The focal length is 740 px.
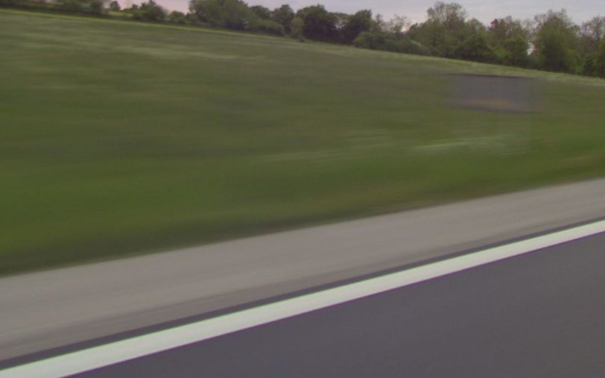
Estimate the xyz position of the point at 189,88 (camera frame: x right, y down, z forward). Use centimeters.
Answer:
(-474, -404, 3064)

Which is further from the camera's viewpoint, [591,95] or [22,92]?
[591,95]

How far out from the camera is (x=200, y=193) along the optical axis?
31.5 feet

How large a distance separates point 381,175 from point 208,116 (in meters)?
12.2

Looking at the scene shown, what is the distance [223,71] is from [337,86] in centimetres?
721

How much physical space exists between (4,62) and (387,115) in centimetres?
1933

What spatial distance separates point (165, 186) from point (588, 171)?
8032mm

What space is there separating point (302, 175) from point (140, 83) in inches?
816

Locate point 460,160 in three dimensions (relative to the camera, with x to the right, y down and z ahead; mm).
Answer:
(2661, -469, 12653)

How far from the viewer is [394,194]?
1006 cm

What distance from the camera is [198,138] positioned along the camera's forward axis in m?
17.6

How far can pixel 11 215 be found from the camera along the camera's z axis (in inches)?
302

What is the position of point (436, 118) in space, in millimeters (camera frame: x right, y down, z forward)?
(4976, -2513, 27637)

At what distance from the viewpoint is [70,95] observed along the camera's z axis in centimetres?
2524

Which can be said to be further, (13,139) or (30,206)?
(13,139)

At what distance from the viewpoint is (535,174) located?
1274 centimetres

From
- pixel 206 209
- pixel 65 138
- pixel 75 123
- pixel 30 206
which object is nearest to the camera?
pixel 30 206

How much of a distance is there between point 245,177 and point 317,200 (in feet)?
4.10

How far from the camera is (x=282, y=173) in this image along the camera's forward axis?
10.6 m

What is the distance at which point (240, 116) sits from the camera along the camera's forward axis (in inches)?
884

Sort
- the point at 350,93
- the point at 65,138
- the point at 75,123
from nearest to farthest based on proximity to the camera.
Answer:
the point at 65,138 → the point at 75,123 → the point at 350,93

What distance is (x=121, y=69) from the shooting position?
115ft

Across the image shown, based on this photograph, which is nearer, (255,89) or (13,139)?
(13,139)
